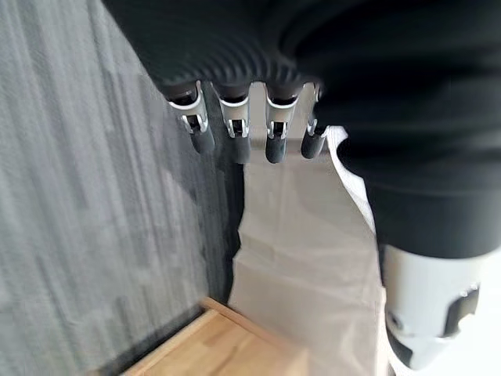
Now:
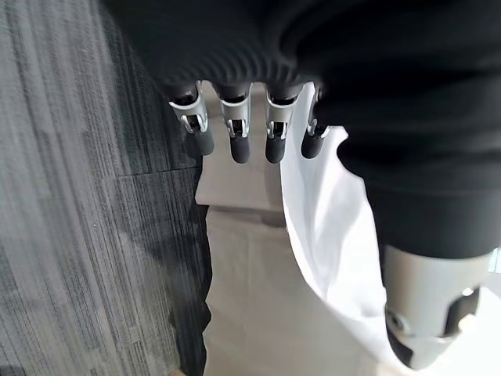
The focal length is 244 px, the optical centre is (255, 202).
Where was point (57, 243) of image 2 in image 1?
[119, 172]
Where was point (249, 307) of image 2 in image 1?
[279, 229]
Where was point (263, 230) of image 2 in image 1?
[298, 160]
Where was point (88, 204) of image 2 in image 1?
[142, 142]
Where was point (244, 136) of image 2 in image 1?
on the gripper
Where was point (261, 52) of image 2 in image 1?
on the gripper
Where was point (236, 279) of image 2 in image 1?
[269, 207]
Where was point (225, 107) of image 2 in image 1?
on the gripper
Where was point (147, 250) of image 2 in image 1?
[186, 190]
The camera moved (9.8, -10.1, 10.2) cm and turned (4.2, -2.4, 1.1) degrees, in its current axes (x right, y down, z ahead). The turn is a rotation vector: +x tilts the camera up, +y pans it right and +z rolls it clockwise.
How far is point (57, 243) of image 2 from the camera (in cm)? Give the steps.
In image 1: (119, 172)
Lens distortion: small
Corrected for the turn = (119, 172) rotated by (-4.2, 2.4, -1.1) degrees = (132, 193)
Shift in x = 132 - 57 = 75 px
Pixels from centre = 132 - 255 = -123 px
Depth = (focal length × move right - pixels from centre × move ahead) / shift = (244 × 9.8 - (-123) × 10.2) / 75 = (2391.2 - (-1254.6)) / 75 = 3645.8 / 75 = 48.6 cm
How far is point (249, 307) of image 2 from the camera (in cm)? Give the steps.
In image 1: (279, 229)
Lens distortion: small
Corrected for the turn = (279, 229) rotated by (-4.2, 2.4, -1.1) degrees = (290, 247)
Shift in y = 247 - 307 = -60 px
Pixels from centre = 247 - 202 = 45 px
Depth = (focal length × move down - pixels from centre × move ahead) / shift = (244 × (-10.1) - 45 × 10.2) / (-60) = (-2464.4 - 459) / (-60) = -2923.4 / (-60) = 48.7 cm
